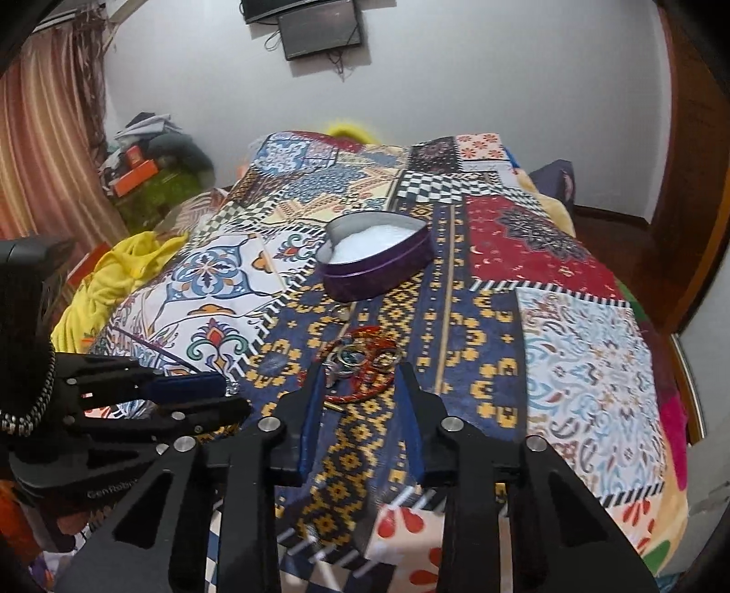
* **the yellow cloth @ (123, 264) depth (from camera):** 515 mm.
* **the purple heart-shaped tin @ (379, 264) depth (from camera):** 208 mm.
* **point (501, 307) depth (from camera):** 178 mm.
